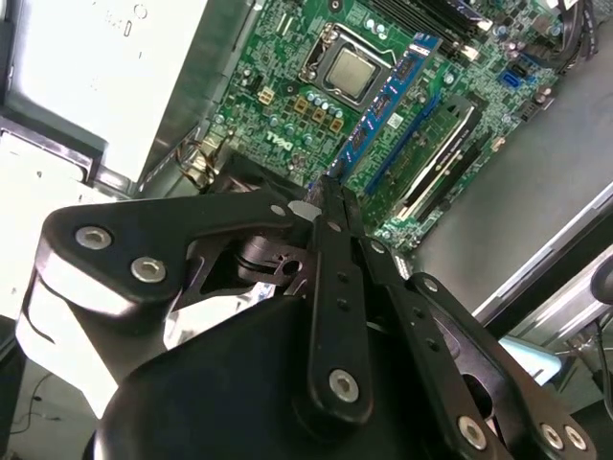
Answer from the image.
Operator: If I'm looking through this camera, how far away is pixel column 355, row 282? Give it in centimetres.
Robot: 9.8 centimeters
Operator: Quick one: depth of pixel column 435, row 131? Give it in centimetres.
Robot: 29.6 centimeters
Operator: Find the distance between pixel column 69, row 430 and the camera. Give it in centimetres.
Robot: 183.3 centimeters
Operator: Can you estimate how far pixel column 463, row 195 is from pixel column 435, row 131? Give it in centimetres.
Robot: 10.4 centimeters
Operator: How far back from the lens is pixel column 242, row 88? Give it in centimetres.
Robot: 33.4 centimeters
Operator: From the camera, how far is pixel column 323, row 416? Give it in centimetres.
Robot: 6.2 centimeters
